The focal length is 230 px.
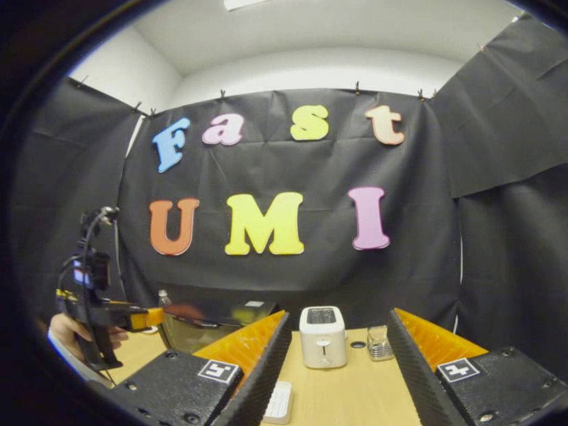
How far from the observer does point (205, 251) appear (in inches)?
38.95

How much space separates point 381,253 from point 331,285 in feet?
0.907

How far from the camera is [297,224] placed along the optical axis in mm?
971

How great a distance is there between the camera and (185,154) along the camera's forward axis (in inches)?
42.67

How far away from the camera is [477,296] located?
58.7 centimetres

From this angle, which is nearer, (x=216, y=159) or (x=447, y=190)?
(x=447, y=190)

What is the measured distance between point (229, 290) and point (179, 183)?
649 millimetres

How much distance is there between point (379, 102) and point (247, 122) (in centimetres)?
75.6

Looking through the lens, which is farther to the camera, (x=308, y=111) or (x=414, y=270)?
(x=308, y=111)

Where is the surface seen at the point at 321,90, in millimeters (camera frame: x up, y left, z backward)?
(832, -177, -1108)

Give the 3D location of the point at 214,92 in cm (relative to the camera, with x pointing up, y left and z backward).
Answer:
(87.3, 49.6, -117.1)

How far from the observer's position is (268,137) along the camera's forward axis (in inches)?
42.79

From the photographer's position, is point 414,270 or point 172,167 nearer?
point 414,270

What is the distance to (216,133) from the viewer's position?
43.34 inches

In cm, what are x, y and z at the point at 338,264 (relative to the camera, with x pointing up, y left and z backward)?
(-24.8, -23.0, -89.5)

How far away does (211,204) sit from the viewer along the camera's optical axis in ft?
3.418

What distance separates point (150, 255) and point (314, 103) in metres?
1.273

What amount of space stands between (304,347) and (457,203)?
0.984 m

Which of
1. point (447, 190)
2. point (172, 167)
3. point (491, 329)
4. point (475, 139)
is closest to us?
point (491, 329)

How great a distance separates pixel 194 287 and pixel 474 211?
1340 mm

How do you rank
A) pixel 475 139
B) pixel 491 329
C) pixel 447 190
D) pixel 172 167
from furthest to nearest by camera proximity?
pixel 172 167 > pixel 447 190 > pixel 475 139 > pixel 491 329

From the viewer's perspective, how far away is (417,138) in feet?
3.035

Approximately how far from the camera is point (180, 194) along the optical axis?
1052mm
